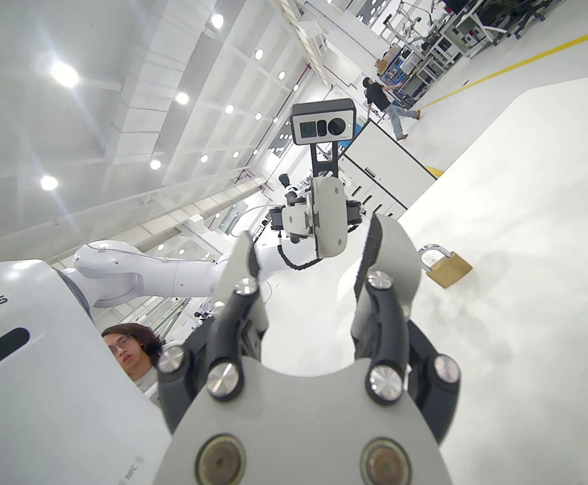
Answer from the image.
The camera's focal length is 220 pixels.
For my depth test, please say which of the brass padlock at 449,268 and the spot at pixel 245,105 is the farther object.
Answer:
the spot at pixel 245,105
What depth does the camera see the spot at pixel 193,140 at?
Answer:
roughly 434.5 centimetres
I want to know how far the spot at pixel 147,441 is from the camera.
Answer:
roughly 28.8 centimetres
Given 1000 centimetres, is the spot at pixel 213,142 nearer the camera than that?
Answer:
yes
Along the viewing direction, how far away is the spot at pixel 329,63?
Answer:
roughly 570.1 centimetres
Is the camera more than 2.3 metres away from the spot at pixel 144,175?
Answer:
yes
